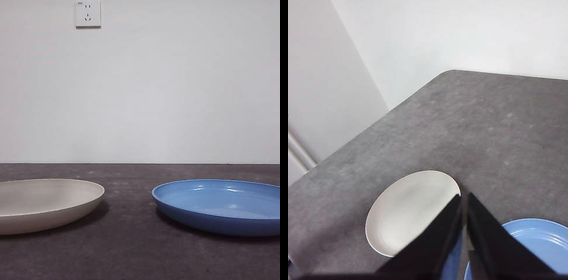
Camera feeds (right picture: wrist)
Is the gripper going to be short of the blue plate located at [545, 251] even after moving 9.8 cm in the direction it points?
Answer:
yes
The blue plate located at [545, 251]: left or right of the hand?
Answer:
Right!
